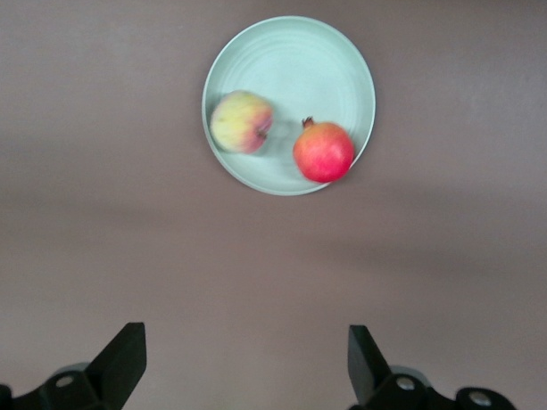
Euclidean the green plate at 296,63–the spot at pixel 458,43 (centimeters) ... 20.8
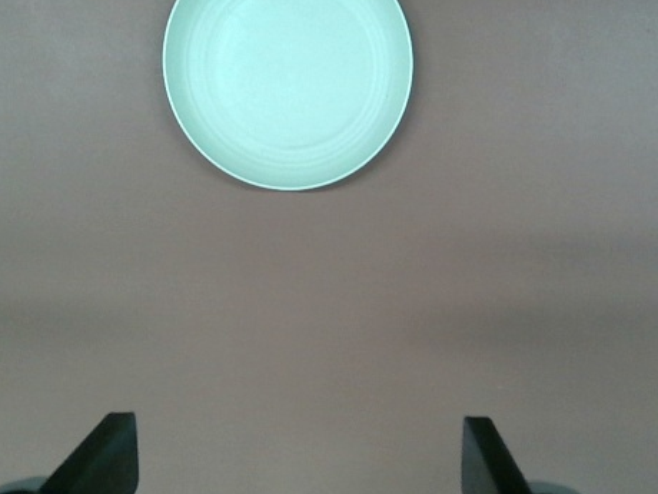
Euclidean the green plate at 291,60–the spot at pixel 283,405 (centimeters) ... 35.2
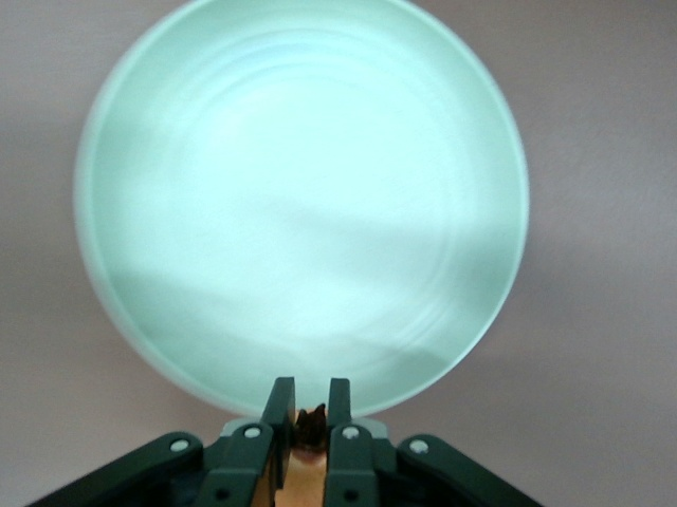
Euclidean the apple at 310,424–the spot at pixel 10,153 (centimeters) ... 22.5
